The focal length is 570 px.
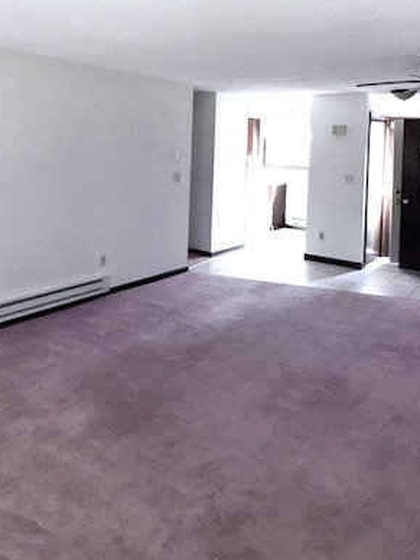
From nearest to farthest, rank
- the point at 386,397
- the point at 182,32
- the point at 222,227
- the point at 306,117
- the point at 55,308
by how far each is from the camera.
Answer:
the point at 182,32, the point at 386,397, the point at 55,308, the point at 222,227, the point at 306,117

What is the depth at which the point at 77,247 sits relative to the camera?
17.3 ft

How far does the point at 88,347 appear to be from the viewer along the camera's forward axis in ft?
14.6

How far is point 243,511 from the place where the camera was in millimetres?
2708

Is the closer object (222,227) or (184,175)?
(184,175)

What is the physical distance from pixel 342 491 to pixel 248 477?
16.4 inches

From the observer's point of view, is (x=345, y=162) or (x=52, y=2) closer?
(x=52, y=2)

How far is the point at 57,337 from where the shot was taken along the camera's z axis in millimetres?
4615

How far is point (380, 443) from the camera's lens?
3339mm

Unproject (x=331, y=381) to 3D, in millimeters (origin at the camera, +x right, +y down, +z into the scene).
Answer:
(787, 625, 4119)

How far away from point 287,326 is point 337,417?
5.43ft

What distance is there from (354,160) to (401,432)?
15.2 feet

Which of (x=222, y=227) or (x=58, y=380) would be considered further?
(x=222, y=227)

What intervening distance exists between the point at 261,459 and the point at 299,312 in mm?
2669

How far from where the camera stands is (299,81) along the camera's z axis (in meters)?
5.93

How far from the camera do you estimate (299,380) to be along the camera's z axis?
410 centimetres

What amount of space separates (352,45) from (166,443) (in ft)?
9.09

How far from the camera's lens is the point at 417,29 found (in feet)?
10.6

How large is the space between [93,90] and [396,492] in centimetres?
389

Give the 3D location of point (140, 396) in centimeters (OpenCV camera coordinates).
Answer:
(-44, 67, 371)

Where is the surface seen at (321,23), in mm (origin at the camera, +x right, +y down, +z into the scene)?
(635, -1442, 3060)

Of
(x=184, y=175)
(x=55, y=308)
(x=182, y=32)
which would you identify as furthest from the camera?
(x=184, y=175)

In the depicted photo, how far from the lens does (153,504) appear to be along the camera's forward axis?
106 inches
